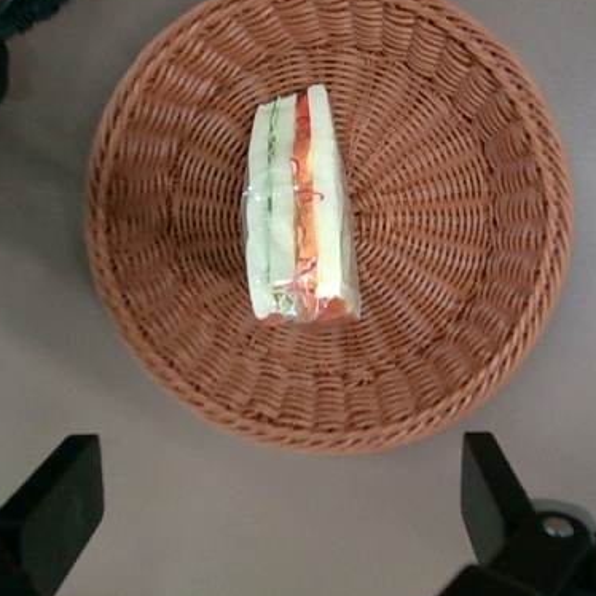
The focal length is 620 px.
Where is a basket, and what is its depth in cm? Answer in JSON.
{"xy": [453, 215], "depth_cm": 40.4}
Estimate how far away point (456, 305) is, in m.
0.42
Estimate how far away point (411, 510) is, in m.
0.46
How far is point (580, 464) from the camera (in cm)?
44.6
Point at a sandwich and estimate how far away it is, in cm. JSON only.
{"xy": [301, 207], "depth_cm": 32.9}
